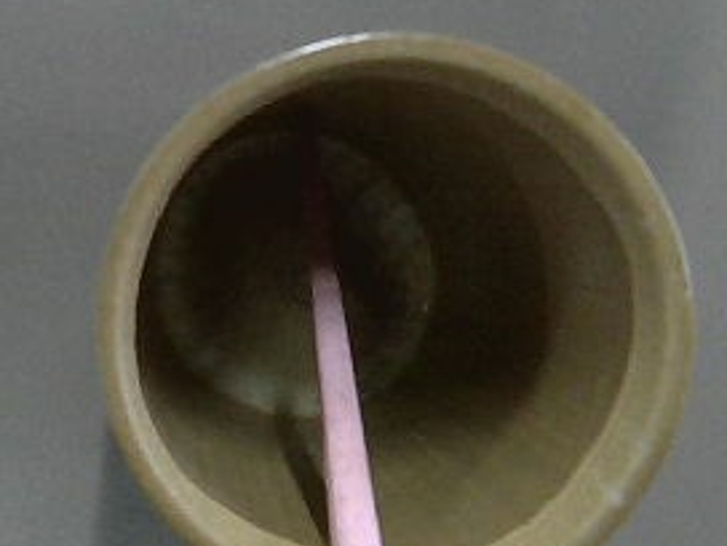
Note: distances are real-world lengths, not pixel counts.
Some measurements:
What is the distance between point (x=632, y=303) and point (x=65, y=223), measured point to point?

The segment joining point (x=632, y=303) and point (x=65, y=223) has a length of 15.0 cm.

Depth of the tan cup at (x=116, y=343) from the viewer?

The tan cup at (x=116, y=343) lies at roughly 16.9 cm from the camera.

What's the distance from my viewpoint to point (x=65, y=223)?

The camera sees point (x=65, y=223) at a depth of 28.9 cm.

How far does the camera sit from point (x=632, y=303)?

From the viewpoint of this photo, point (x=632, y=303) is 18.7 cm away.

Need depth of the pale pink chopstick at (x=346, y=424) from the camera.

The pale pink chopstick at (x=346, y=424) has a depth from the camera of 19.7 cm.

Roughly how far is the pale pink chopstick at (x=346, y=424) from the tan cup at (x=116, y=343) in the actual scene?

The distance separating the pale pink chopstick at (x=346, y=424) and the tan cup at (x=116, y=343) is roughly 4.4 cm.

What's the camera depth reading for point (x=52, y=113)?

The depth of point (x=52, y=113) is 28.6 cm.

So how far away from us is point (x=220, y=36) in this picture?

From where the picture was taken, point (x=220, y=36) is about 29.2 cm away.

